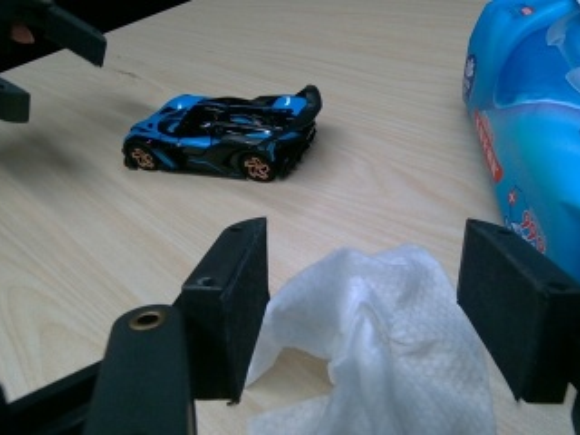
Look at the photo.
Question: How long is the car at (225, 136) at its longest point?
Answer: approximately 5.1 inches

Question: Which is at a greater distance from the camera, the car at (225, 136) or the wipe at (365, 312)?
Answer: the car

